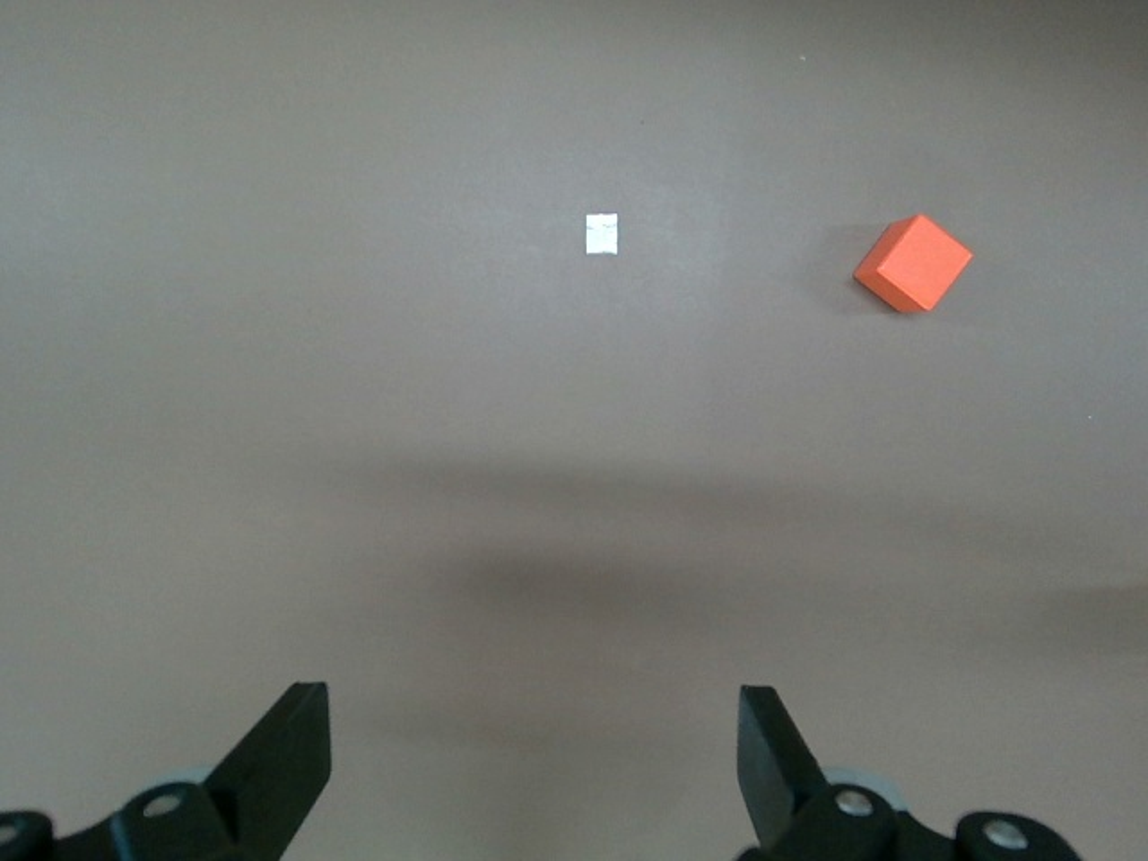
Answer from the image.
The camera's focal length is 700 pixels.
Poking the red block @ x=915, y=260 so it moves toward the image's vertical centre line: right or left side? Right
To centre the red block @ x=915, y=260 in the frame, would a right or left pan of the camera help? Right
